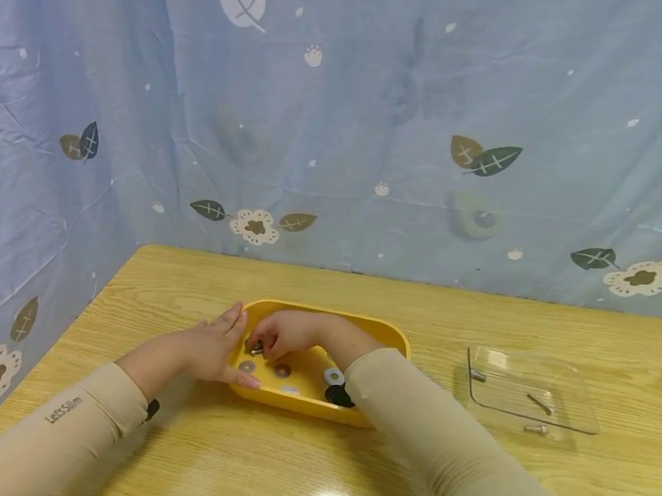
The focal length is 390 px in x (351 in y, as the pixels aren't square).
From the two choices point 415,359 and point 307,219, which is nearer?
point 415,359

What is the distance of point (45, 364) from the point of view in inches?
19.73

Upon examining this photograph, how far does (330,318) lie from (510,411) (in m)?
0.281

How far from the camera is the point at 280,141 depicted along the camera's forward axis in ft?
1.927

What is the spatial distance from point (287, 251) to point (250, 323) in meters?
0.217

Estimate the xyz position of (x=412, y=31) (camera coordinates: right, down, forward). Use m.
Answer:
(0.089, -0.272, 0.482)

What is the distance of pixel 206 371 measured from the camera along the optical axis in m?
0.418

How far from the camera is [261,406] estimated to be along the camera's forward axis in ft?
1.661

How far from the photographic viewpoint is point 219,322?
1.675 feet

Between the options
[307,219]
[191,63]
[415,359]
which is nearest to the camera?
[191,63]

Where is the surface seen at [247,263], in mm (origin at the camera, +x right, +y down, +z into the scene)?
(-165, 34, 753)

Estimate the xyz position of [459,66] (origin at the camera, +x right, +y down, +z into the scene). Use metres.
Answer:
(0.146, -0.235, 0.503)

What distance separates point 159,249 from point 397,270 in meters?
0.467

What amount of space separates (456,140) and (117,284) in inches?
23.67

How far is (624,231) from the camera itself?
637mm

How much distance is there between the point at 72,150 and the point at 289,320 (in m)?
0.408

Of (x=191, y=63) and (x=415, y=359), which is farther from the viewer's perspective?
(x=415, y=359)

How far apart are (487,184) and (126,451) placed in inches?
24.24

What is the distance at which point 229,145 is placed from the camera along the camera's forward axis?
1.960 feet

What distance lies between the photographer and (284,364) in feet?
1.811

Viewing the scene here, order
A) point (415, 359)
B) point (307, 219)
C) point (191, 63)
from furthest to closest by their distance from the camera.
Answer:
point (307, 219) > point (415, 359) > point (191, 63)

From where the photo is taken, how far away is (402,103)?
1.763 feet
